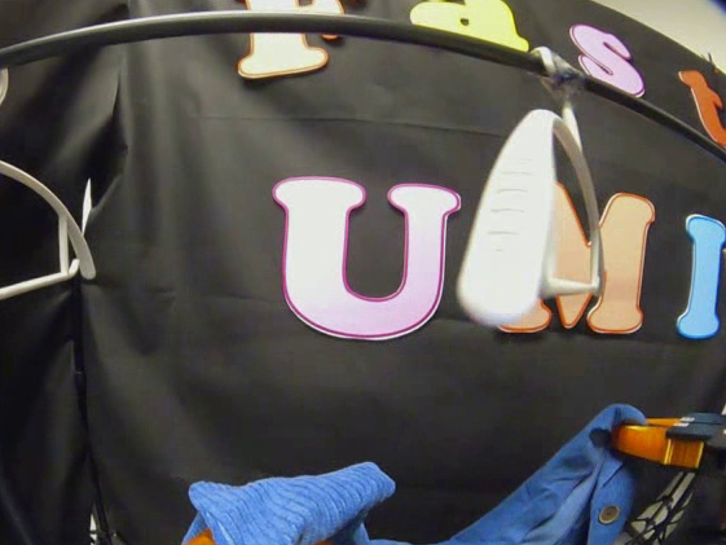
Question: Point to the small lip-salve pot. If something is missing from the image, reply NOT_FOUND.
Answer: NOT_FOUND

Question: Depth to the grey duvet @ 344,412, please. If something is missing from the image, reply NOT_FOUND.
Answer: NOT_FOUND

